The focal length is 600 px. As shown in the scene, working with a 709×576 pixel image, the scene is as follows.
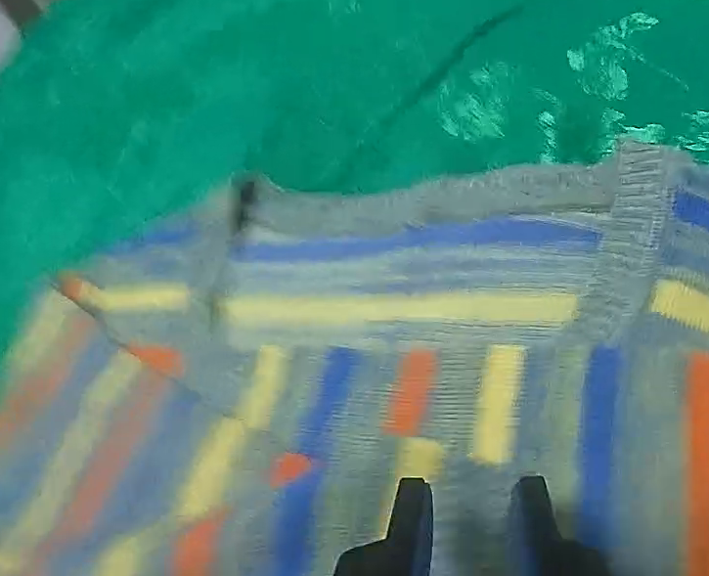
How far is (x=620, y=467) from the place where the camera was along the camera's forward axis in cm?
12.5

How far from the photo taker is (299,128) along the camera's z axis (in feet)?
0.888

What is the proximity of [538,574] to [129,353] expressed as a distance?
0.633ft

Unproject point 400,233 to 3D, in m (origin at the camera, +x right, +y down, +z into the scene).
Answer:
(0.015, -0.018, 0.201)

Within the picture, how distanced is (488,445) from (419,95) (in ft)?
0.514

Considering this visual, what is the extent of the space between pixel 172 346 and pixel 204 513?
0.235 ft

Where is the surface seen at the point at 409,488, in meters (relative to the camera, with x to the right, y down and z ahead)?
(0.010, 0.041, 0.118)

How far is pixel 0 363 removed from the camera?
28.9cm

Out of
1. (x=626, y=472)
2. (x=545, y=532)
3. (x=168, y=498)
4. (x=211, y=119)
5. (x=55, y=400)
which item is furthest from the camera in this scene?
(x=211, y=119)

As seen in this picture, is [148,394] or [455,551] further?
[148,394]

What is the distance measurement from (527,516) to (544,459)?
0.129ft

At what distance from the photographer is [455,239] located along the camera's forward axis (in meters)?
0.188

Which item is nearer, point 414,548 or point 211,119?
point 414,548

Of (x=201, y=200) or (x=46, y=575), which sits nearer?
(x=46, y=575)

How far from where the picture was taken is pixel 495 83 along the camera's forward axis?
226 mm

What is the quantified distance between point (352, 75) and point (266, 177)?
0.067 m

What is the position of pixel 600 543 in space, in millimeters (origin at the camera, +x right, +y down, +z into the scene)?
(54, 57, 118)

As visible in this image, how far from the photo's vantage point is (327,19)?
1.077 feet

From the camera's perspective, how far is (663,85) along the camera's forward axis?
186mm

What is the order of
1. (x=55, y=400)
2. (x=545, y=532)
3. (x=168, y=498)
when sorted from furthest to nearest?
1. (x=55, y=400)
2. (x=168, y=498)
3. (x=545, y=532)

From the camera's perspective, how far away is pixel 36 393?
25.2 centimetres

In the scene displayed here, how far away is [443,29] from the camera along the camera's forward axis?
10.51 inches

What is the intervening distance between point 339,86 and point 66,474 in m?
0.207
